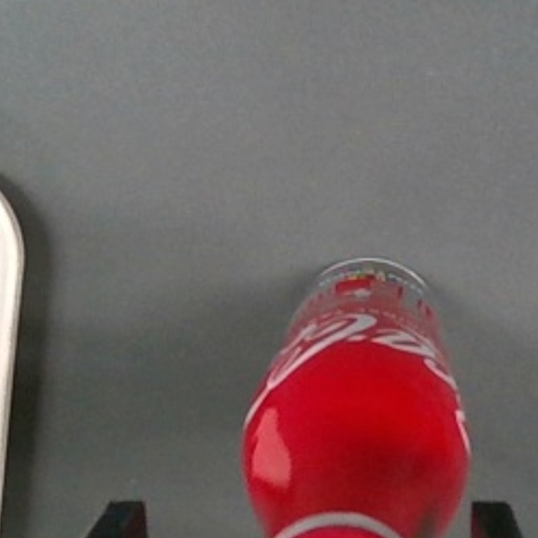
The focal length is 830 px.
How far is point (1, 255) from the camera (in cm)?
29.4
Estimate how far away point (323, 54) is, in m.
0.28
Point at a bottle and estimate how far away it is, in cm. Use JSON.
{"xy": [358, 459], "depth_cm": 15.6}
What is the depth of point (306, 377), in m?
0.18
